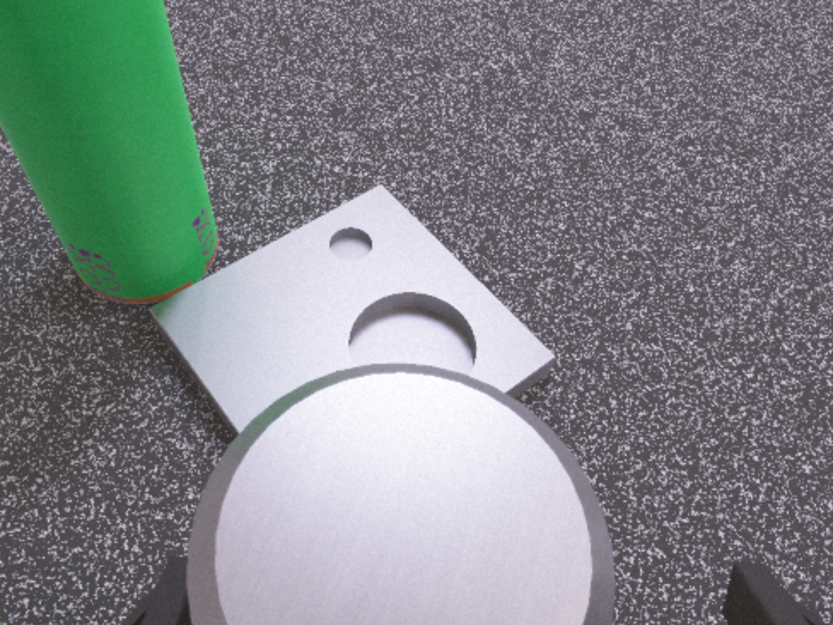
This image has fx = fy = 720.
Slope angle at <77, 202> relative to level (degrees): 90
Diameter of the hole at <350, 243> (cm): 1.6
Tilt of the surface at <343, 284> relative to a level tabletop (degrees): 0
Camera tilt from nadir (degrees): 35
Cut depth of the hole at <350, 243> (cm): 0.5
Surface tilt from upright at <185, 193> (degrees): 0
